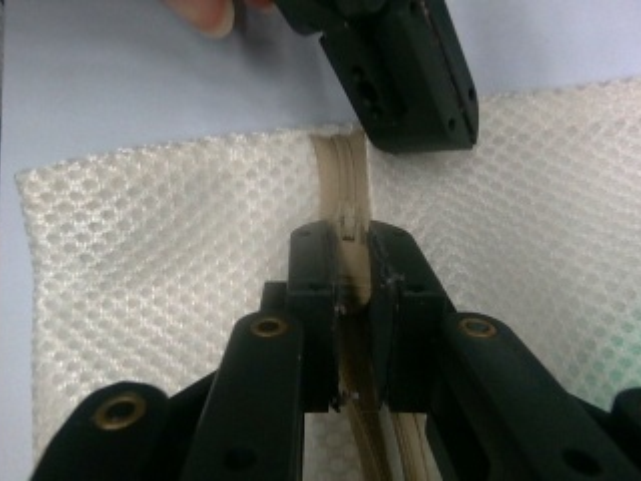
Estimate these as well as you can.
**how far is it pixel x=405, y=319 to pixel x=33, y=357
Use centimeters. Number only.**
9.7

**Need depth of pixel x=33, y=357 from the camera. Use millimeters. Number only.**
109

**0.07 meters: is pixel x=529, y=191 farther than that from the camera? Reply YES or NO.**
YES

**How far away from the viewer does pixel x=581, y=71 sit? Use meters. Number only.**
0.140

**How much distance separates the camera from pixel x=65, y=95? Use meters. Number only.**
0.129

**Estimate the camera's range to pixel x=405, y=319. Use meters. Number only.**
0.072

